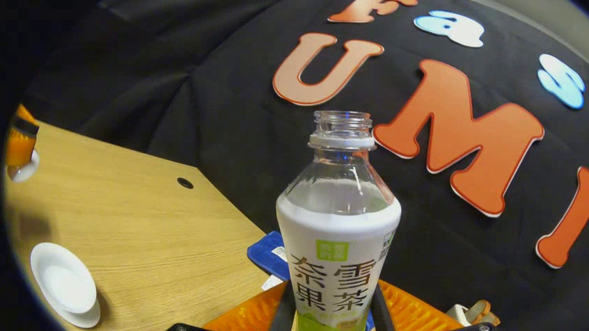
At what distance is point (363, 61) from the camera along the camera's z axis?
0.52 m

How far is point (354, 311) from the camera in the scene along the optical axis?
9.0cm

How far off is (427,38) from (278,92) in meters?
0.47

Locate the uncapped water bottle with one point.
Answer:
(338, 243)

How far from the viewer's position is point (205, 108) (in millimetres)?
658

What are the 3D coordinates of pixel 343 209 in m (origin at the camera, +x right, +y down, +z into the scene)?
(0.017, 0.018, 0.077)

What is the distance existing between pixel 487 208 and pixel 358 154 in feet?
1.34

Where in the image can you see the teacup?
[63,284]

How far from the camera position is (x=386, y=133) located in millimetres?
436

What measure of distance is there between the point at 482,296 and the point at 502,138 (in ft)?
1.28

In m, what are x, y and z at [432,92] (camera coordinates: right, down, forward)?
(0.298, -0.199, 0.410)

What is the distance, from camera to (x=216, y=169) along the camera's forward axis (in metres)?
0.66

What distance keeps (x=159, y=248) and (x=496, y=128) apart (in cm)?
68.0

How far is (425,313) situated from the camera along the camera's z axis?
0.239ft

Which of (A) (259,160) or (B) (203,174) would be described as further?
(B) (203,174)

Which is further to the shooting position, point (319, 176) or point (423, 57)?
point (423, 57)

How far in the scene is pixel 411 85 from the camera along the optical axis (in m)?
0.44

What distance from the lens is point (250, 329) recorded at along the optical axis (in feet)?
0.25

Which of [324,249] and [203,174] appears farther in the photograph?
[203,174]
